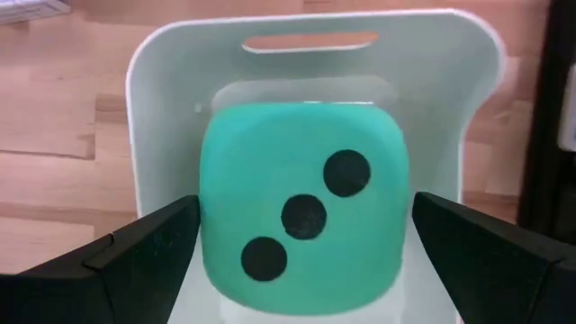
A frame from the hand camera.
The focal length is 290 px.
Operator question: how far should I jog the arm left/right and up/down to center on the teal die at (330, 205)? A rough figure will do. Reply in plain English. Along its own axes, the gripper should go toward the teal die at (330, 205) by 0.00 m right and 0.01 m up.
